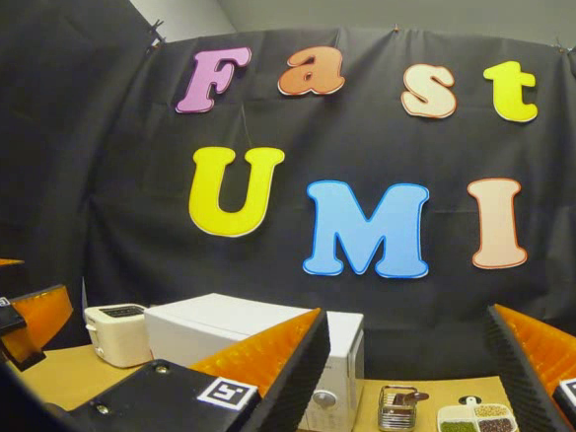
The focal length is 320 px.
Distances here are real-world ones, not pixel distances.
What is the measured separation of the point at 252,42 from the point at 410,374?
4.606 feet

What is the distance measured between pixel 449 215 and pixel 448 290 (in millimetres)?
244

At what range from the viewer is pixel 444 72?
33.91 inches

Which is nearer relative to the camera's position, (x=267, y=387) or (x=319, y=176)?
(x=267, y=387)

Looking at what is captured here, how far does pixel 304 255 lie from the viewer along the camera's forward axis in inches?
35.30

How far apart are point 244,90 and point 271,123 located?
8.24 inches

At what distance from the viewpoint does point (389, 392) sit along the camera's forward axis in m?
0.55

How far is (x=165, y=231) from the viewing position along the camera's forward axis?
103.2cm

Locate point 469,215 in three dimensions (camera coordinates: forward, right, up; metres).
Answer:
(0.774, 0.503, -0.008)

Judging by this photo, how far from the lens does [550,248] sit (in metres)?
0.67

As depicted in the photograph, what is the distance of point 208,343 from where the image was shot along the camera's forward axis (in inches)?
21.60

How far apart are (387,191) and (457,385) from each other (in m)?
0.66

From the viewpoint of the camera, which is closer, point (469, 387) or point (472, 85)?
point (469, 387)

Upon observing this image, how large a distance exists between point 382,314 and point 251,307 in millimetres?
355

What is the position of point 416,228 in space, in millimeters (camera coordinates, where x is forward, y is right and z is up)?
(818, 352, -43)

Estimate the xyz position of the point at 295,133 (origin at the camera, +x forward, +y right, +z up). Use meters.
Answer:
(0.959, 0.014, 0.287)

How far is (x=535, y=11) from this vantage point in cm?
129.5

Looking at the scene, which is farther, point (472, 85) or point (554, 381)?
point (472, 85)

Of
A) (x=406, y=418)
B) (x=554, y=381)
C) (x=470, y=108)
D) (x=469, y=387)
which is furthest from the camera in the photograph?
(x=470, y=108)

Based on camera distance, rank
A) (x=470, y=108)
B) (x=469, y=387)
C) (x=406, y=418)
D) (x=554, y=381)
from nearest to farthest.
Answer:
1. (x=554, y=381)
2. (x=406, y=418)
3. (x=469, y=387)
4. (x=470, y=108)

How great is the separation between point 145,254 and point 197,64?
82.4cm

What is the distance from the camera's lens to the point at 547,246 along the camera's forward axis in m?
0.67

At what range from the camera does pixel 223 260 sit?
37.82 inches
